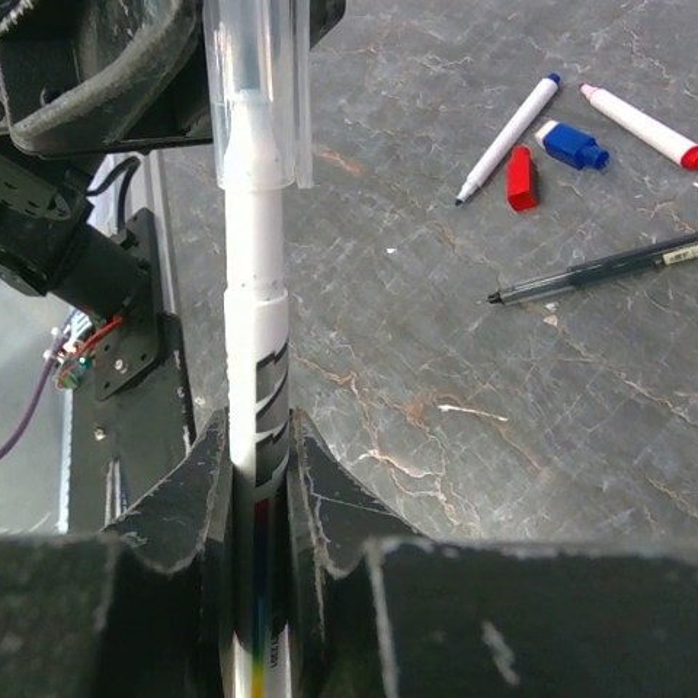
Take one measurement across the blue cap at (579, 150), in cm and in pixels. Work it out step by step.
True size ≈ 3.8 cm
Opposite edges: (540, 130), (607, 164)
Apparent size = √((607 − 540)² + (164 − 130)²) = 75 px
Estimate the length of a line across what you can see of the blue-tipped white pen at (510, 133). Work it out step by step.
True size ≈ 8.3 cm
Opposite edges: (457, 201), (557, 76)
Apparent size = √((557 − 457)² + (201 − 76)²) = 160 px
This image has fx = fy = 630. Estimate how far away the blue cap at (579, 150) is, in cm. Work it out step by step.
Depth = focal length × true size / apparent size = 630 × 3.8 / 75 = 31.9 cm
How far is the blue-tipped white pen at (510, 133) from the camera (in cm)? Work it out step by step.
Depth = focal length × true size / apparent size = 630 × 8.3 / 160 = 32.7 cm
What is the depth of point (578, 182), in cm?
30.0
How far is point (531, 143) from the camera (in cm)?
33.0
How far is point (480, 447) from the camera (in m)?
0.270
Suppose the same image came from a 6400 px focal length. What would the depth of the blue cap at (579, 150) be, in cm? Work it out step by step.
Depth = focal length × true size / apparent size = 6400 × 3.8 / 75 = 324.3 cm
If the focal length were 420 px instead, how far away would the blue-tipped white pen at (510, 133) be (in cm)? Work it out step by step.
Depth = focal length × true size / apparent size = 420 × 8.3 / 160 = 21.8 cm
